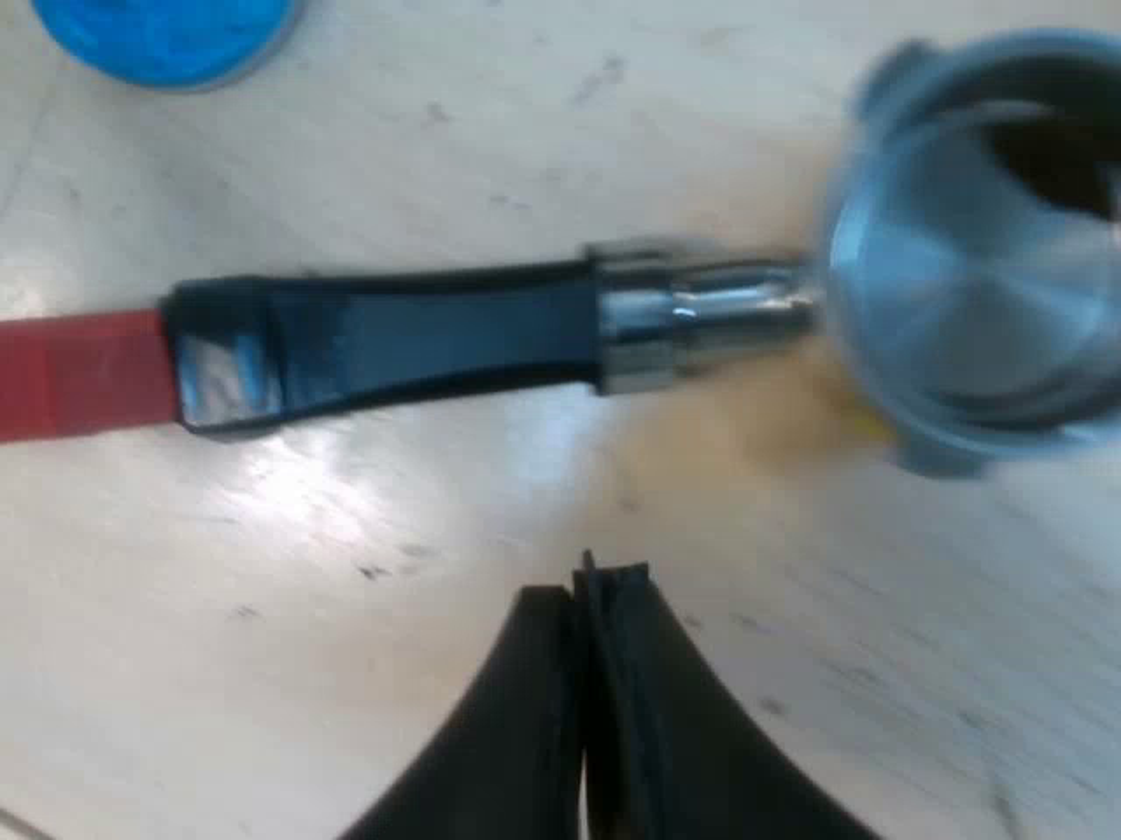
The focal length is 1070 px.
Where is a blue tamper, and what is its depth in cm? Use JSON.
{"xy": [165, 35], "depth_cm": 18.5}
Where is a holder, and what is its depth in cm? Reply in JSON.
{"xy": [437, 333], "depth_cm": 17.5}
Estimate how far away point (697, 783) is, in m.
0.07
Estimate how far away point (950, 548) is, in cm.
19.4
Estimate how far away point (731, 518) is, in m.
0.20
